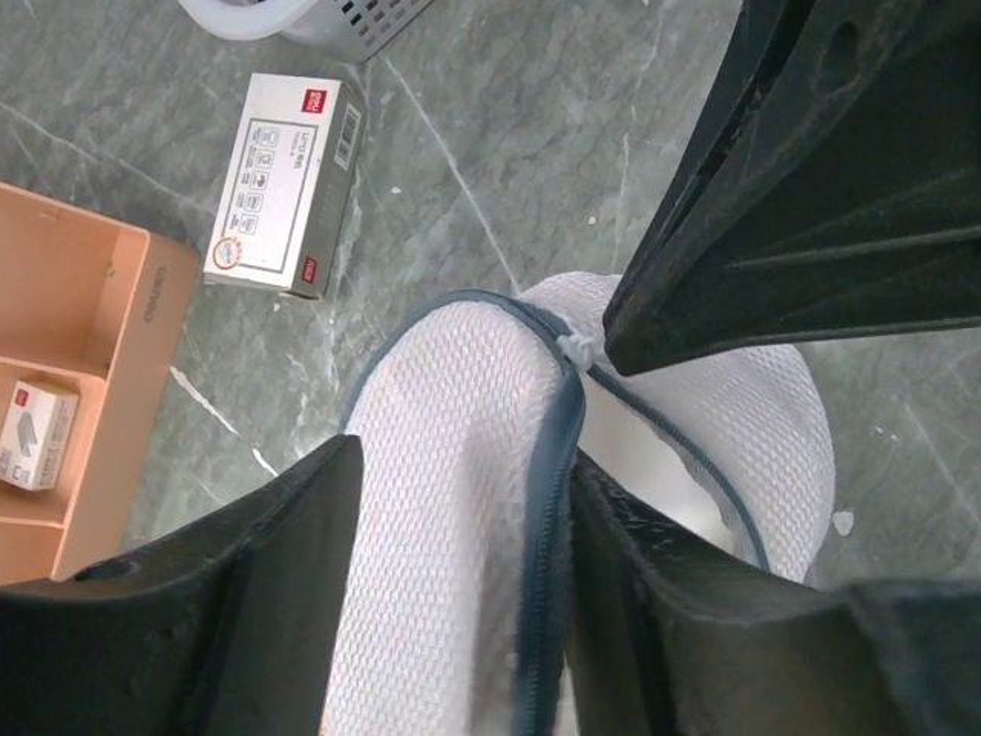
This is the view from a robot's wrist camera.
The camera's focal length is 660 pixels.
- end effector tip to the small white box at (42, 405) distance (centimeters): 30.7
